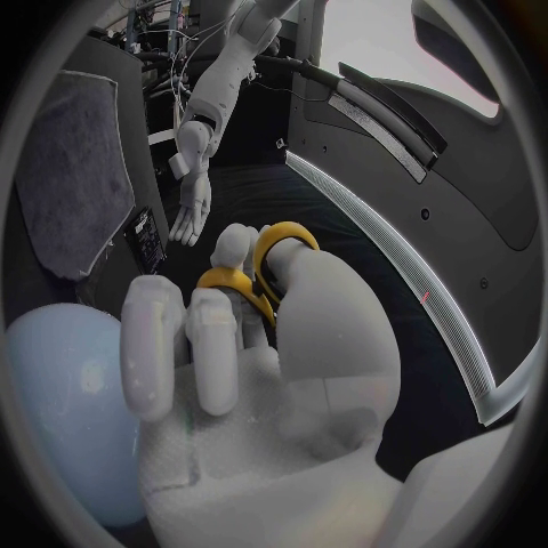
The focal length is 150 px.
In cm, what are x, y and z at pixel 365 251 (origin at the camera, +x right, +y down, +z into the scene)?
(92.2, -16.5, 131.3)

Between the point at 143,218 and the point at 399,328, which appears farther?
the point at 399,328

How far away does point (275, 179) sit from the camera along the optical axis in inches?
82.06

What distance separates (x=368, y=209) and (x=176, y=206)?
200.4 cm

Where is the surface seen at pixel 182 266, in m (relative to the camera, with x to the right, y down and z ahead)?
(-0.569, -0.034, 0.903)

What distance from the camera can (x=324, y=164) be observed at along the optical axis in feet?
5.931

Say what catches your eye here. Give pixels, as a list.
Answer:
- scissors [262, 262]
- balloon [57, 400]

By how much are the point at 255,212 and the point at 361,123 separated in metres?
1.162

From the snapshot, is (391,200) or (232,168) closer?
(391,200)

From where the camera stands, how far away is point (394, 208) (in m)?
1.074

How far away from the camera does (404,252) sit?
1058mm

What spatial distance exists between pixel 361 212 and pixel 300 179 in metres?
1.134

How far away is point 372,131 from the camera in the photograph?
314 millimetres

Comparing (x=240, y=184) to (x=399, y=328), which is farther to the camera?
(x=240, y=184)

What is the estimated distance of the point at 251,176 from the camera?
6.820ft

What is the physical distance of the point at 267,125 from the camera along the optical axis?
2.221 metres

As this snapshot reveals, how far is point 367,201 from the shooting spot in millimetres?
1354

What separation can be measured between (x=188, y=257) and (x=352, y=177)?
5.651 feet
